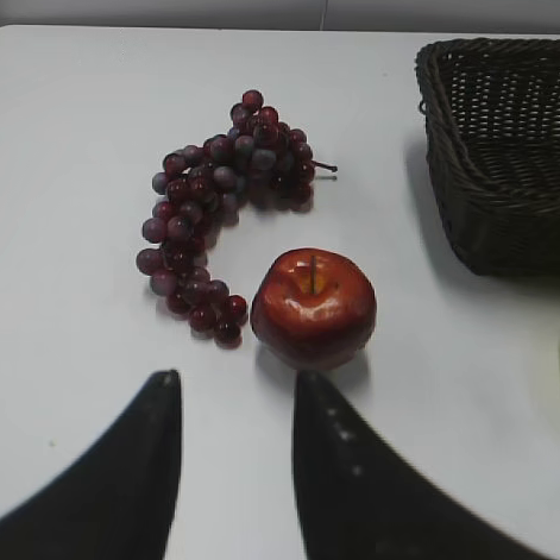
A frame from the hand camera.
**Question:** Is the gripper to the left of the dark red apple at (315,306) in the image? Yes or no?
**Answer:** Yes

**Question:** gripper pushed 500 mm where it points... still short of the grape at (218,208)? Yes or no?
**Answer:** No

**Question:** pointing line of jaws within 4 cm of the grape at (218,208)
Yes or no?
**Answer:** No

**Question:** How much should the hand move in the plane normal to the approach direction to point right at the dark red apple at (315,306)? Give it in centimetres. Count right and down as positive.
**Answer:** 4.7, 6.7

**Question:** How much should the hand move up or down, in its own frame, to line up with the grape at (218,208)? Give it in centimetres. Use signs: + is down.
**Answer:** 5.6

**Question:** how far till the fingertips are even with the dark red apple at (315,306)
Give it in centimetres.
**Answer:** 19.4

